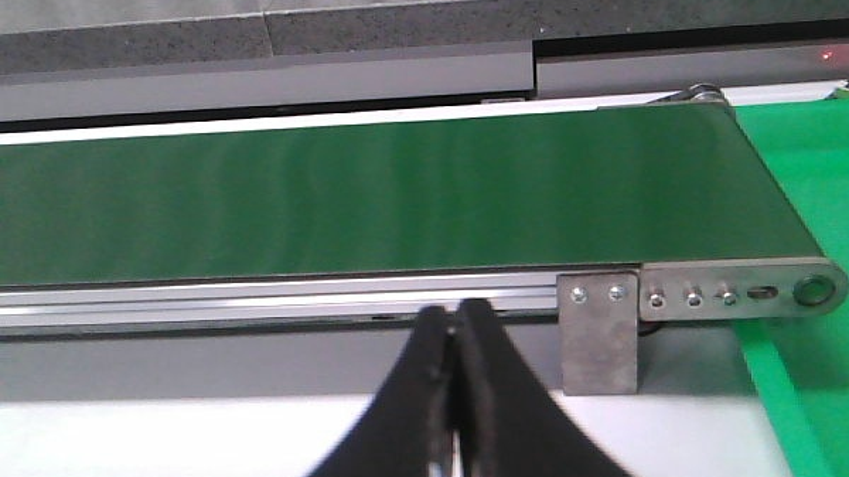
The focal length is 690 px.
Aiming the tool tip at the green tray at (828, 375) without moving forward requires 6.8 inches right and 5.2 inches down.
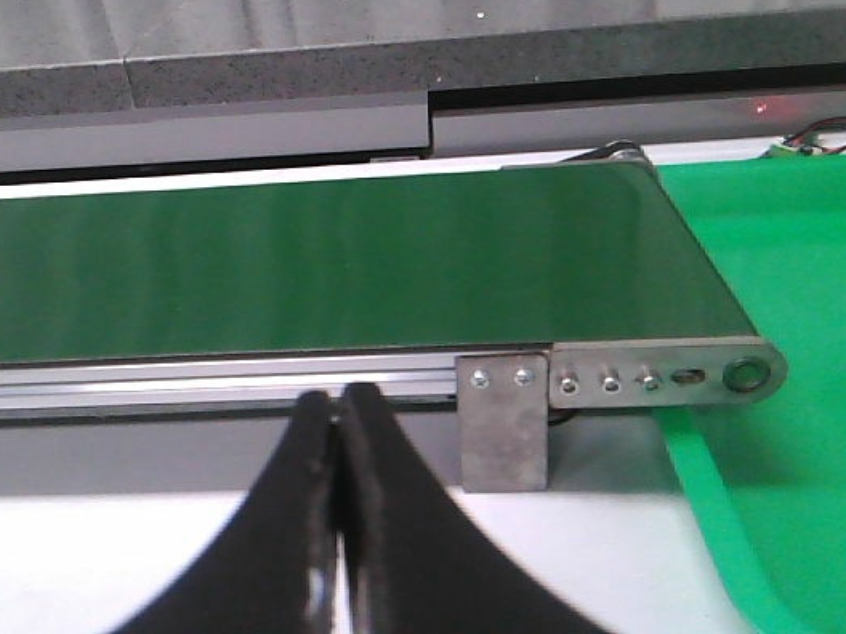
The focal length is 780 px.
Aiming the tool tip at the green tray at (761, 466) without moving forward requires 6.8 inches right and 5.2 inches down.
